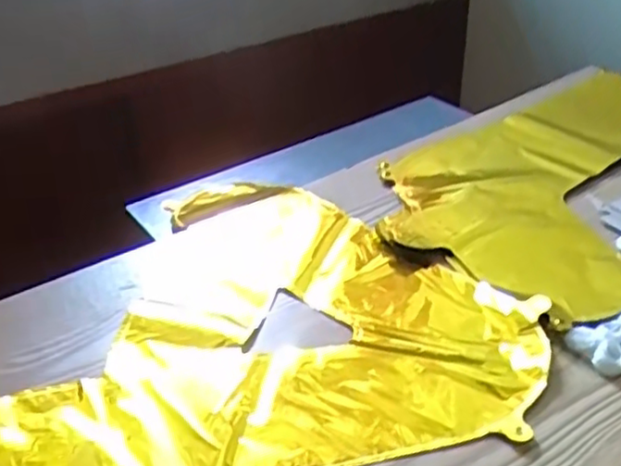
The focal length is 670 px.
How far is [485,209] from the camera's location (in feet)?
1.95

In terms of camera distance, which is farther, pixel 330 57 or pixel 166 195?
pixel 330 57

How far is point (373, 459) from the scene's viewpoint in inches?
15.05

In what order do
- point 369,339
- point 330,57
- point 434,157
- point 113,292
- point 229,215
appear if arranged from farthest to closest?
1. point 330,57
2. point 434,157
3. point 229,215
4. point 113,292
5. point 369,339

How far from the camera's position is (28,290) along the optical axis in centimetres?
51.1

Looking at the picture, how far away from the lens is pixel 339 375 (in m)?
0.44

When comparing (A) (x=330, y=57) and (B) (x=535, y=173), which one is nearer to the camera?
(B) (x=535, y=173)

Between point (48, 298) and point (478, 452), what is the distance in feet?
1.09

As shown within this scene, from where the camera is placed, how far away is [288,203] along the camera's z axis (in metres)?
0.63

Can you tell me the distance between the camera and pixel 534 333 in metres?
0.46

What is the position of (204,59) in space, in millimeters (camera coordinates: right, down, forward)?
(-162, -262, 1024)

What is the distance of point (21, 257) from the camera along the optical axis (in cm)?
77.2

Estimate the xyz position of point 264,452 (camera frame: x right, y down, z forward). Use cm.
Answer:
(-2.7, 12.6, 38.1)

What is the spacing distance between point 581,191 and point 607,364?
0.23 m

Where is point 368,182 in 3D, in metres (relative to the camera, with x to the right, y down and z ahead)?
(0.059, -0.051, 0.690)

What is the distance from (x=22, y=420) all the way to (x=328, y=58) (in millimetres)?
906

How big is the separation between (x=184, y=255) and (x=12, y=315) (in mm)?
164

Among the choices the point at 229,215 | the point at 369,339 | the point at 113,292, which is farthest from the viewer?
the point at 229,215

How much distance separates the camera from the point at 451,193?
2.046ft

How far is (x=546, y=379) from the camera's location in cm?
42.7

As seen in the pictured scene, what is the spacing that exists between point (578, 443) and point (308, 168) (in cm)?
45.2

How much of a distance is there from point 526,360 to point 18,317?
36.1 centimetres
